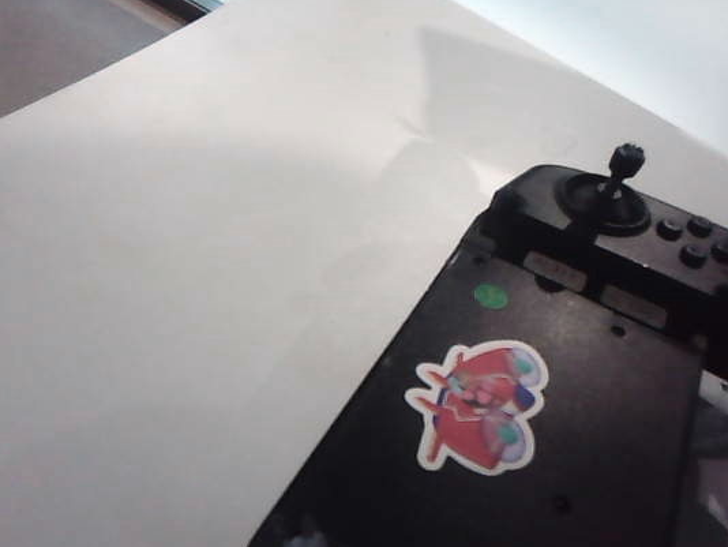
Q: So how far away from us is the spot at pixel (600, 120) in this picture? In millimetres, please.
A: Its depth is about 367 millimetres.
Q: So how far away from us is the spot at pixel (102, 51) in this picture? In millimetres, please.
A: Its depth is about 1419 millimetres.
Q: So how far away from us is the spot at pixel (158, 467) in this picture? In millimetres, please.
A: Its depth is about 153 millimetres.
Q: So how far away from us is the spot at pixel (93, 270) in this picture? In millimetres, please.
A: Its depth is about 186 millimetres.
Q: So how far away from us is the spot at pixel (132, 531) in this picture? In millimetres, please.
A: Its depth is about 141 millimetres.
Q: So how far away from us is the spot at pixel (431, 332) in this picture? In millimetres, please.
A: Its depth is about 176 millimetres.
